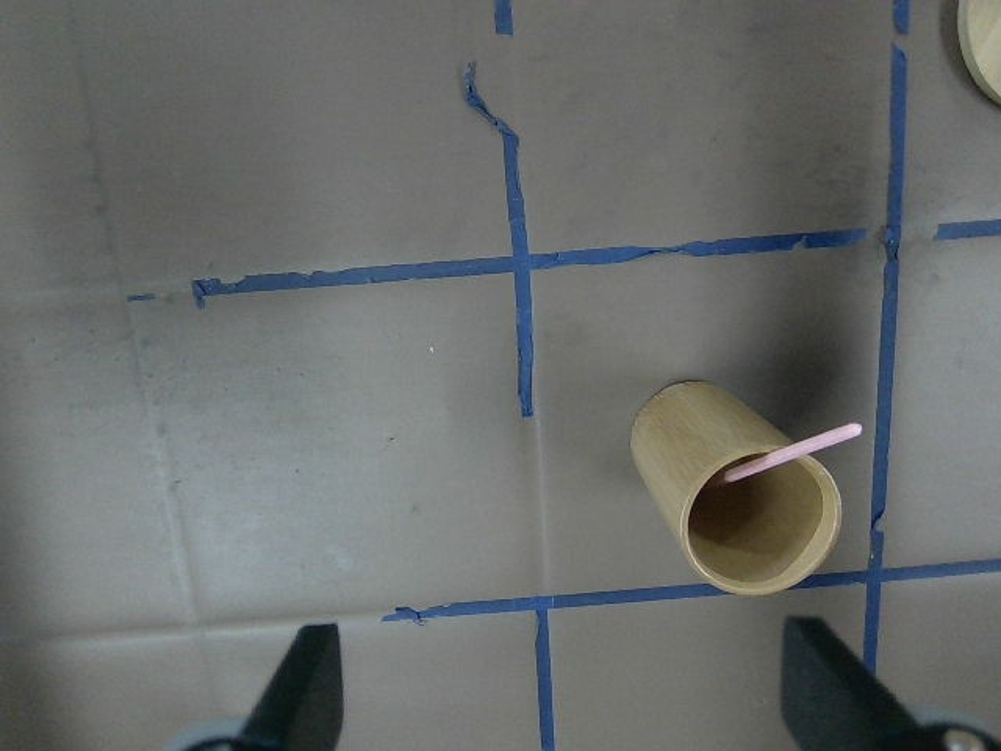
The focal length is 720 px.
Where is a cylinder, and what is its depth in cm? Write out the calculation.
Position in the image: (759, 532)
Endpoints: (635, 419), (819, 565)
Size in pixels = √((819 - 635)² + (565 - 419)²) = 235 px
Real size ≈ 14.2 cm
Distance = focal length × real size / size in pixels = 720 × 14.2 / 235 = 43.5 cm
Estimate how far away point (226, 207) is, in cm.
44.4
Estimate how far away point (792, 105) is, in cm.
43.8
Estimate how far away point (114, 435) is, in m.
0.476
